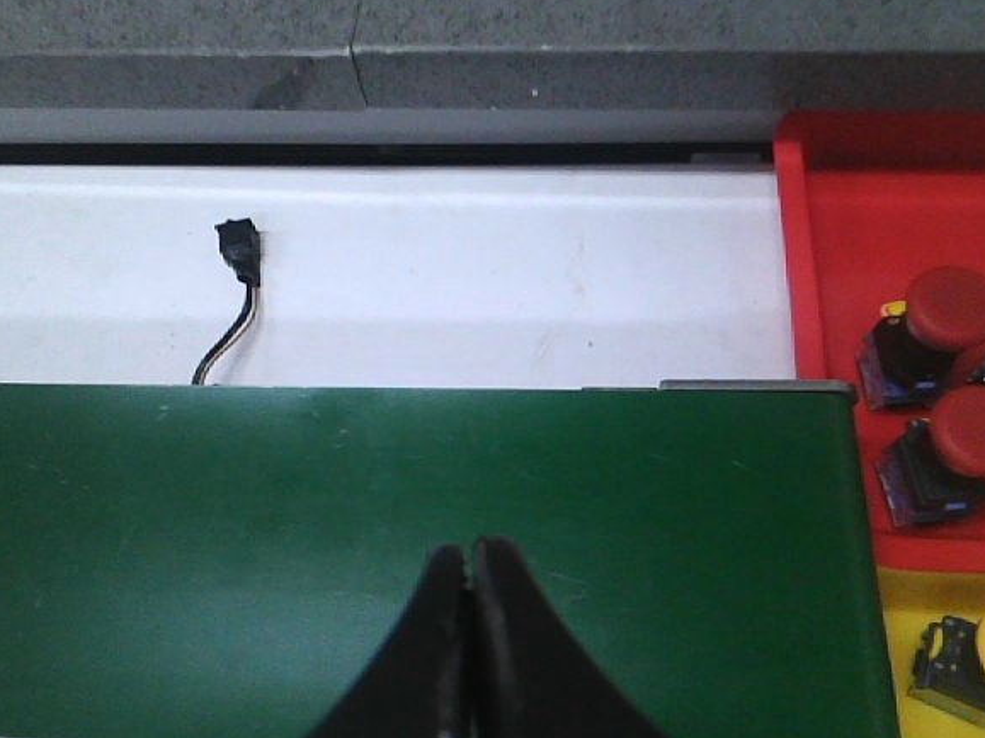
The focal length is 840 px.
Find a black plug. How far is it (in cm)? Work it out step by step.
Position in the image: (240, 242)
Edge pixels: (236, 220), (244, 283)
Apparent size = √((244 − 236)² + (283 − 220)²) = 64 px
Actual size ≈ 3.8 cm
Distance = focal length × actual size / apparent size = 840 × 3.8 / 64 = 49.9 cm
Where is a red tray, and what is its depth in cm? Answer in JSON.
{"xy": [890, 196], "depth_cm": 45.7}
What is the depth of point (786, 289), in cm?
44.3
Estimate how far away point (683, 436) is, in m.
0.341
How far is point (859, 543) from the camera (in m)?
0.316
